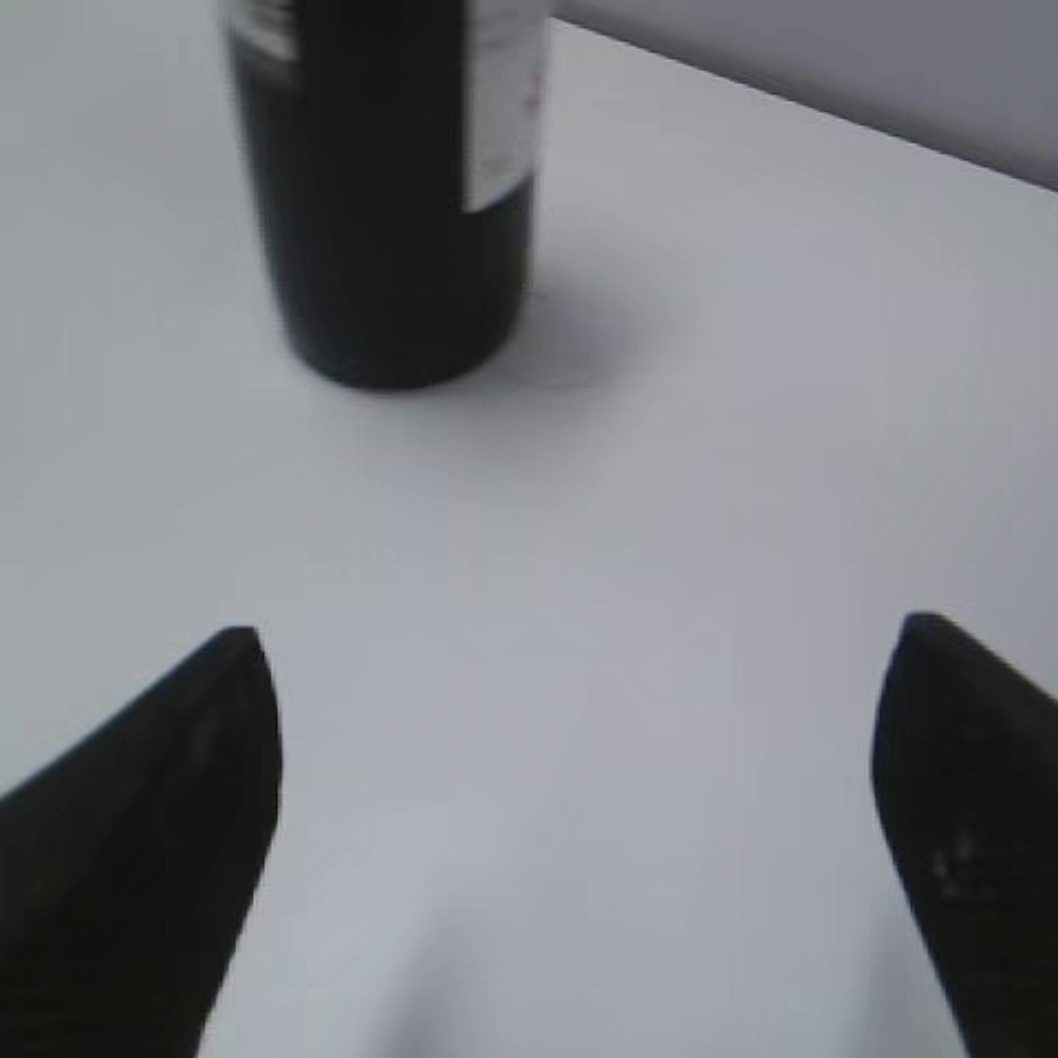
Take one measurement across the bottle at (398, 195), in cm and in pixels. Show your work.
True size ≈ 5.1 cm
Endpoints: (256, 195), (532, 195)
Size in the image = 532 - 256 = 276 px
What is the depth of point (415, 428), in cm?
21.9
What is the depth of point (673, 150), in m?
0.274
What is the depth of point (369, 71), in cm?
16.8
